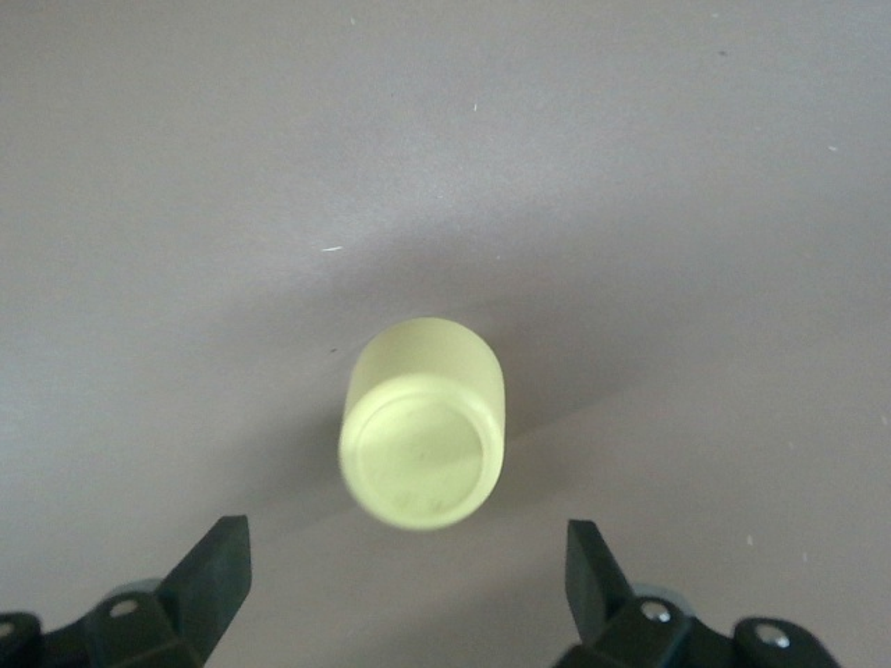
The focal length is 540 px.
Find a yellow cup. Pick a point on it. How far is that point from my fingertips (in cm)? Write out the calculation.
Where the fingertips would meet: at (413, 532), depth ≈ 16.4 cm
Yellow cup: at (422, 434), depth ≈ 17.9 cm
Forward = object depth − fingertip depth = 17.9 − 16.4 = 1.5 cm
Right of the fingertips ≈ 0.2 cm
Down from the fingertips ≈ -2.7 cm
Total distance = √(forward² + right² + down²) = √(1.5² + 0.2² + (-2.7)²) = 3.1 cm
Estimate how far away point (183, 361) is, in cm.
26.0
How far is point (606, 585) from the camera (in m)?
0.115
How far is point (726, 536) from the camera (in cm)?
27.8
